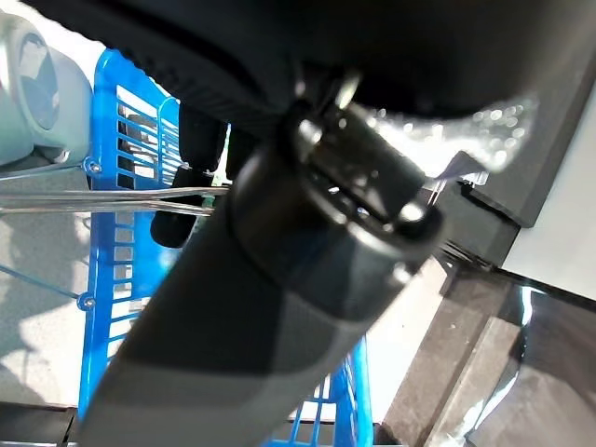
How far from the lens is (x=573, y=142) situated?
597 millimetres

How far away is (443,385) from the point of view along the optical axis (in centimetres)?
73.1

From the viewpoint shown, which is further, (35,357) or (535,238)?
(535,238)

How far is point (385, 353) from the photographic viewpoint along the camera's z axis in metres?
0.733

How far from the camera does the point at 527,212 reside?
23.05 inches

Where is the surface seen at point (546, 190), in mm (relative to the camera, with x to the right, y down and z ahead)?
(526, -103, 595)

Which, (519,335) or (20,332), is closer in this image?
(20,332)

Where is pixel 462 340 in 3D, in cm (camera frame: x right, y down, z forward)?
(42.0, 26.7, 72.9)

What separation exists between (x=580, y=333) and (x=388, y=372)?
0.469 metres

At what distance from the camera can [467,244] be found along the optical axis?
1.852ft

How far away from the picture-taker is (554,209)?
0.592 m

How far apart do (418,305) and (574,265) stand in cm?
33.1

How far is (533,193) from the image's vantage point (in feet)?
1.884

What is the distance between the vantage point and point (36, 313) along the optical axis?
0.407 meters

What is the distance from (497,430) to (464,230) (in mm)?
601

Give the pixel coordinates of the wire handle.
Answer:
(84, 196)

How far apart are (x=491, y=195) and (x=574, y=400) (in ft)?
1.908
